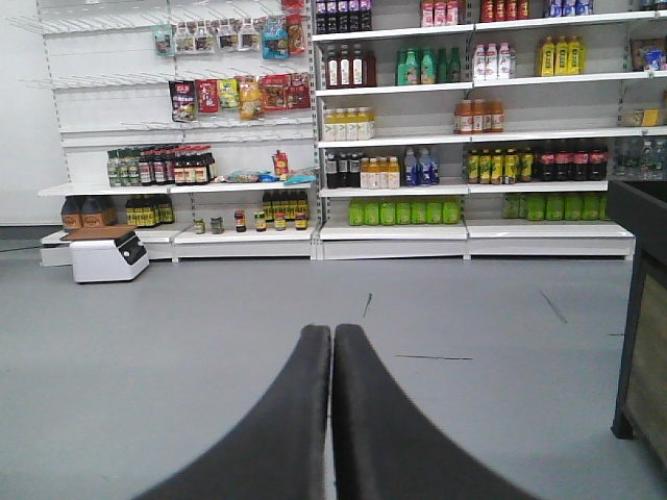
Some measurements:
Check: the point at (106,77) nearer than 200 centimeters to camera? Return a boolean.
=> False
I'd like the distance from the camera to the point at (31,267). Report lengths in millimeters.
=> 3346 millimeters.
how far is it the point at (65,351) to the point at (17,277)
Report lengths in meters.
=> 1.263 meters.
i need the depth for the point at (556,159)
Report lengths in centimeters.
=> 300.4 centimeters.
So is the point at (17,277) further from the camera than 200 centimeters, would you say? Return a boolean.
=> True
